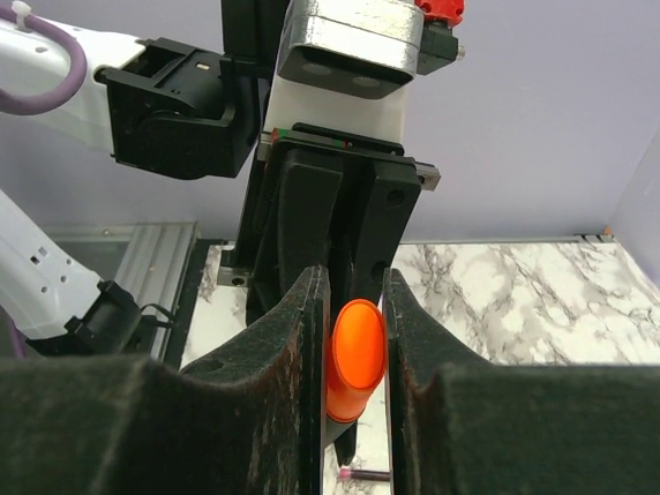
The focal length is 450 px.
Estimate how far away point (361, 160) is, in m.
0.178
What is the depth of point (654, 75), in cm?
69.8
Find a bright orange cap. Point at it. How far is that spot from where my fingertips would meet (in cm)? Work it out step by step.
Where the fingertips would meet: at (354, 280), depth ≈ 14.9 cm
Bright orange cap: at (358, 361), depth ≈ 12.0 cm
Ahead = object depth - fingertip depth = 12.0 - 14.9 = -2.9 cm
Right of the fingertips ≈ 0.2 cm
Down from the fingertips ≈ 1.8 cm
Distance = √(ahead² + right² + down²) = √((-2.9)² + 0.2² + 1.8²) = 3.4 cm
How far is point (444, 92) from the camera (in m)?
0.667
